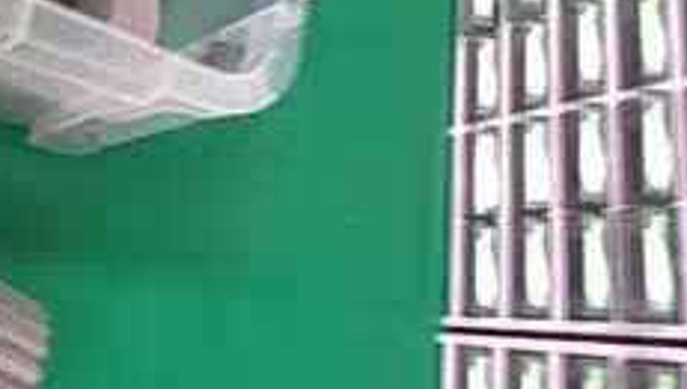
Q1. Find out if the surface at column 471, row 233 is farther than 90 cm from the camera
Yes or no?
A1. no

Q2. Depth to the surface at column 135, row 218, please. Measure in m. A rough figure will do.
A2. It's roughly 0.34 m from the lens.

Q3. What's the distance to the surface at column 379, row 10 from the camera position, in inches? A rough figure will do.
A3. About 21 in from the camera.

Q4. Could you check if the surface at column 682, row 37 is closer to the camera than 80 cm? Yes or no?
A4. yes

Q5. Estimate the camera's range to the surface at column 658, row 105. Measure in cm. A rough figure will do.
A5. 45 cm, roughly.

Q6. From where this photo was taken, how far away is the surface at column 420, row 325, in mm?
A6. Depth: 514 mm.

